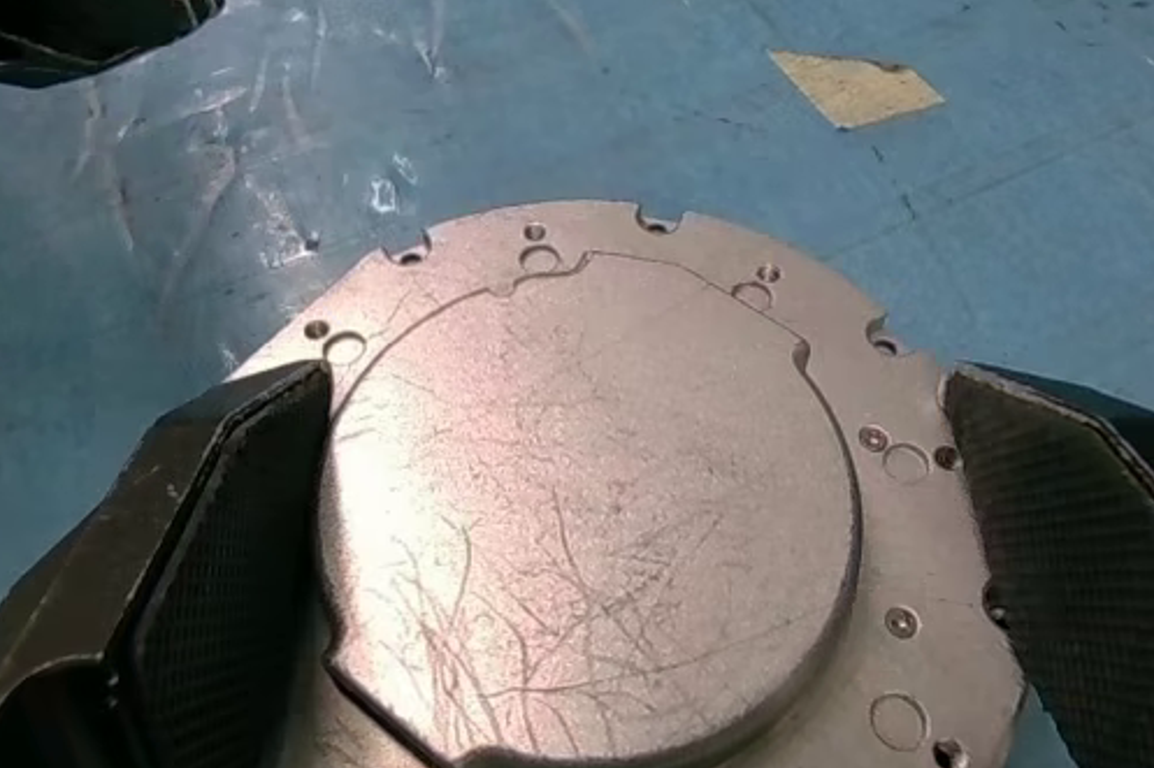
**Question:** How big is the small pale scrap along its longest side?
**Answer:** 29 mm

**Question:** Please report the distance between the lens and the small pale scrap.
**Answer:** 189 mm

